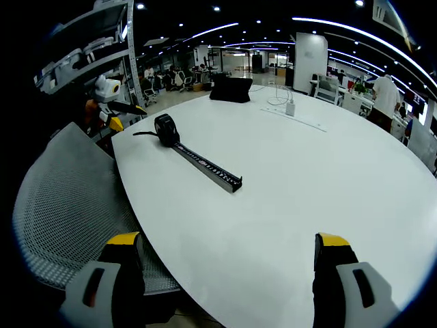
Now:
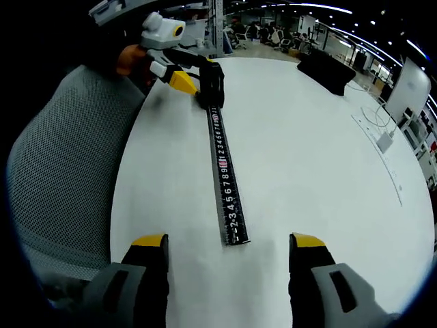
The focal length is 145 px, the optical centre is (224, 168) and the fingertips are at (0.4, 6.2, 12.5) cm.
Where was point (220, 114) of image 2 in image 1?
[182, 144]
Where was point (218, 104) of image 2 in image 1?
[177, 140]
